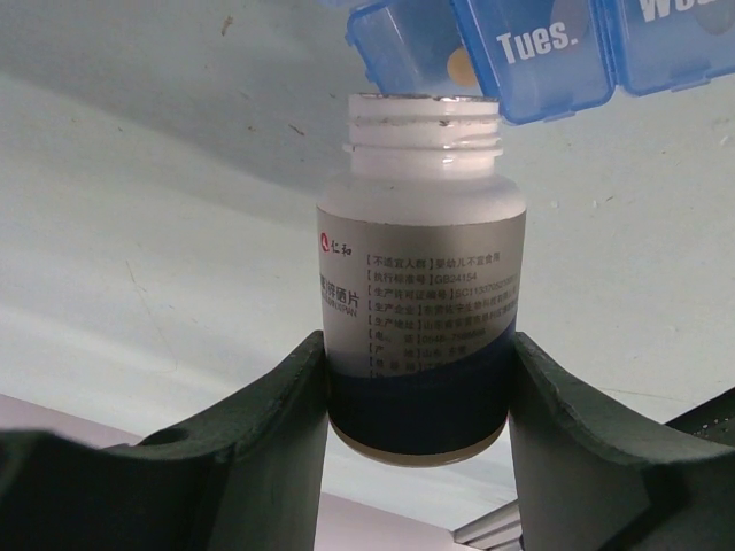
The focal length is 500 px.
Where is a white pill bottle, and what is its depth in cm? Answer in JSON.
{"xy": [422, 212], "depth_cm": 10.0}
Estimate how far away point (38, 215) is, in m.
0.247
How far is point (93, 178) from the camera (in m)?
0.214
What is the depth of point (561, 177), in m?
0.162
